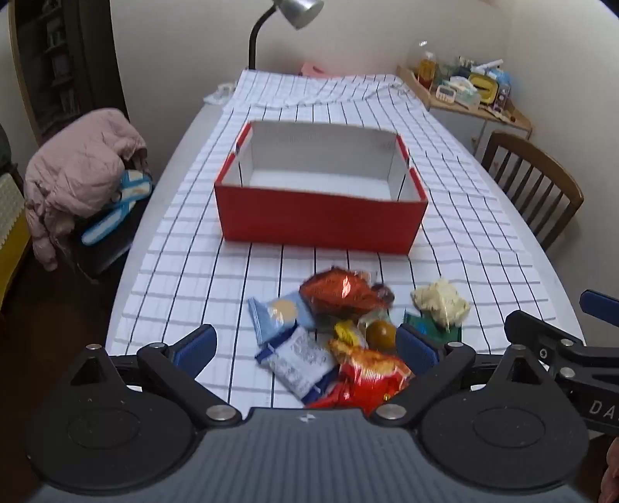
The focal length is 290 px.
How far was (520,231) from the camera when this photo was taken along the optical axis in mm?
494

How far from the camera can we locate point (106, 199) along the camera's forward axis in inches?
32.84

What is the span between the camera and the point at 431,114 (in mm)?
921

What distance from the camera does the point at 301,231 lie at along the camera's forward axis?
1.331 feet

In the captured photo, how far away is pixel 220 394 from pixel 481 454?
30.1 centimetres

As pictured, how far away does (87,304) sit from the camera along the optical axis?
1.043 meters

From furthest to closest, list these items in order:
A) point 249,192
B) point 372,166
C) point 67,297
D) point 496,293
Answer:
point 67,297, point 372,166, point 496,293, point 249,192

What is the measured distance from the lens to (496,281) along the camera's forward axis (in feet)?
1.334

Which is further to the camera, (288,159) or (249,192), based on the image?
(288,159)

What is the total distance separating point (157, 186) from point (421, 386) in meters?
0.601

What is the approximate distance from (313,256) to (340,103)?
690 mm

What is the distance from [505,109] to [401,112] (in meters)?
0.693

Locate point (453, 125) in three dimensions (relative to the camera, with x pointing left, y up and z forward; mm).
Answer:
(-583, 523, 961)

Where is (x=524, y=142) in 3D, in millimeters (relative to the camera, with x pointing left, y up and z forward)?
(-827, 439, 806)

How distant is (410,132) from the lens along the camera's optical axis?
747 mm

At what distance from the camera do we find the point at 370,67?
42.03 inches

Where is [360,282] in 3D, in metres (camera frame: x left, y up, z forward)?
(-0.057, -0.026, 0.304)

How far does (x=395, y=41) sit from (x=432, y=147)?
712mm

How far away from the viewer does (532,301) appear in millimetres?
379

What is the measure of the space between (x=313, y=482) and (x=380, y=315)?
12.46 inches

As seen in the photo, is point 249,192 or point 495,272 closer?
point 249,192

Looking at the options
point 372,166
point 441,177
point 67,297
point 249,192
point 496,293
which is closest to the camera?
point 249,192

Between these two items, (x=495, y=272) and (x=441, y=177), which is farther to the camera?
(x=441, y=177)
